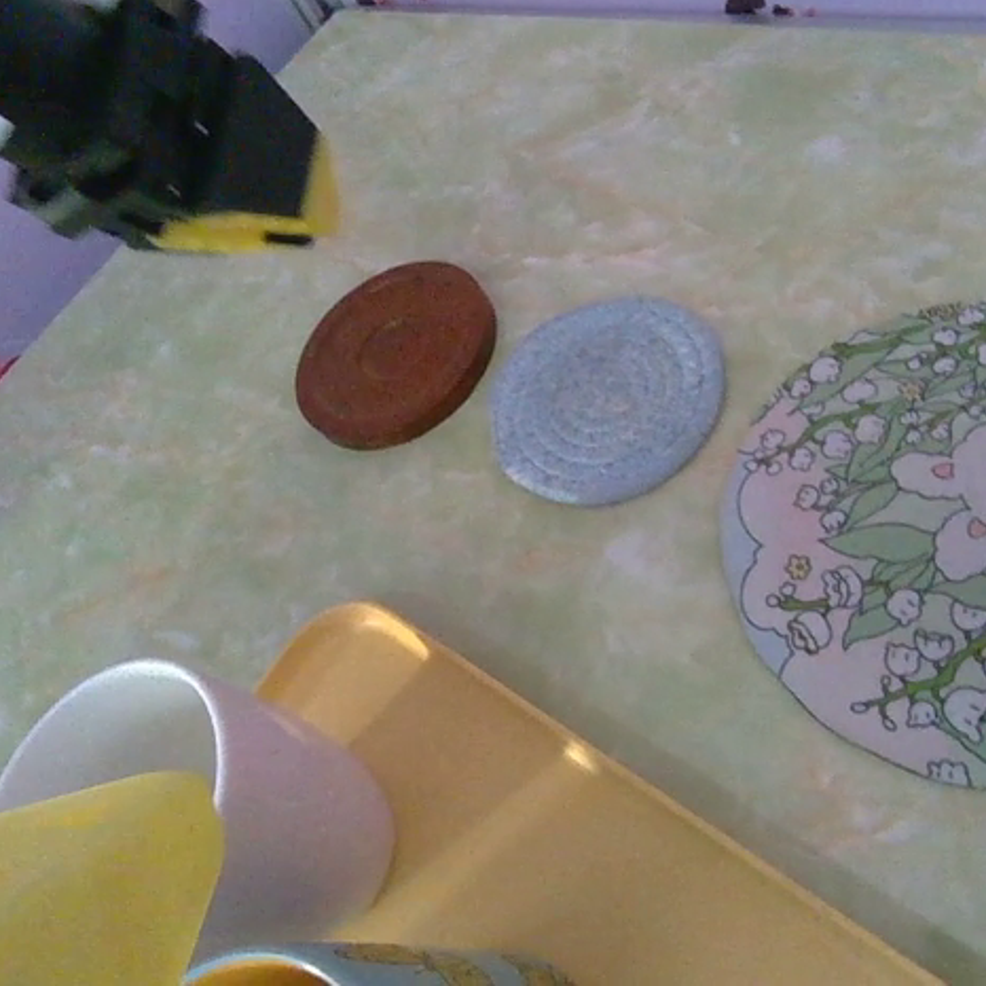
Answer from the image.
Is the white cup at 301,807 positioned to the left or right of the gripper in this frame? I'm going with left.
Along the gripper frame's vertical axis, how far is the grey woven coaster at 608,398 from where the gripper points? Move the gripper 4.4 cm down.
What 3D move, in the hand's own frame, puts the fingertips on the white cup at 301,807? Shift 9.0 cm left, 11.0 cm down and 10.3 cm forward.
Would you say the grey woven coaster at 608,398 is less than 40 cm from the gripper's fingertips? yes
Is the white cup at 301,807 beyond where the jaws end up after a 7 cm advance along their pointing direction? yes
